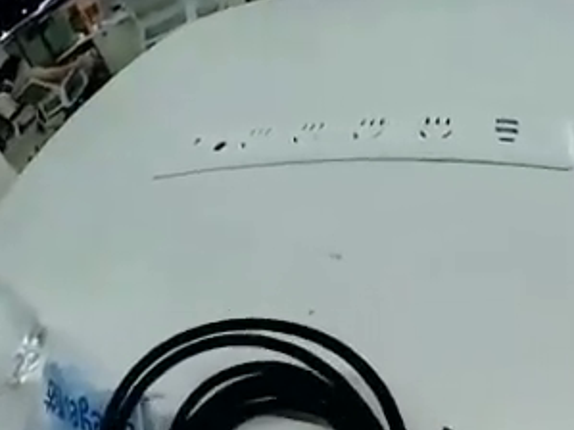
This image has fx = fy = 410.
farthest of pixel (233, 275) and the flush socket strip located at (371, 139) = the flush socket strip located at (371, 139)
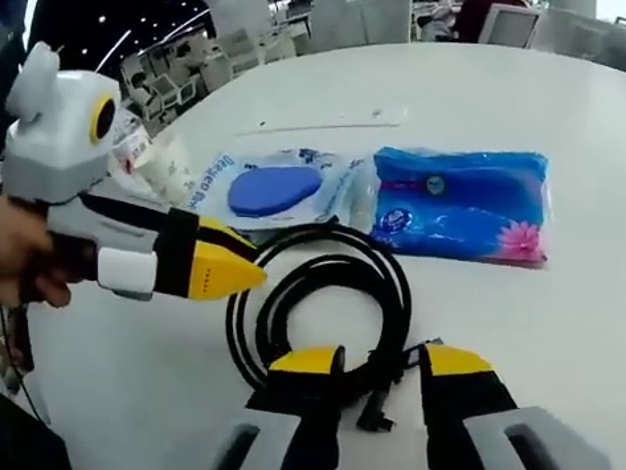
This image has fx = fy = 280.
farthest of the blue tissue pack located at (465, 203) and pixel (233, 287) = the blue tissue pack located at (465, 203)
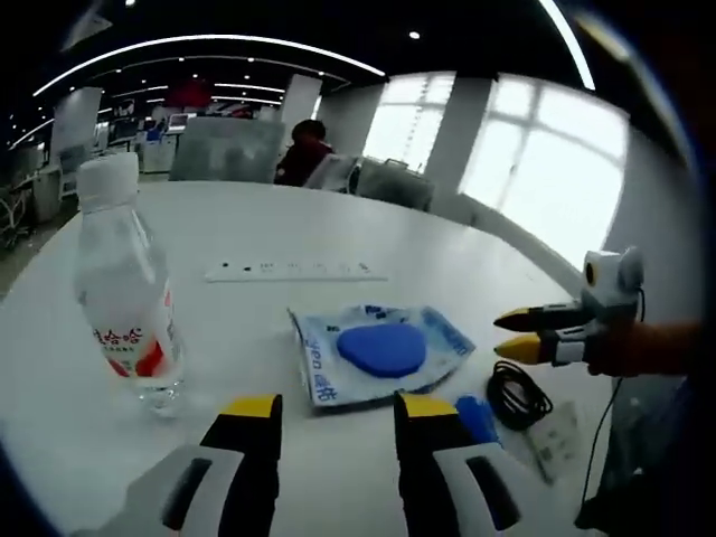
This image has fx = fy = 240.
farthest of the round white table located at (448, 252) and pixel (392, 431) = the round white table located at (448, 252)
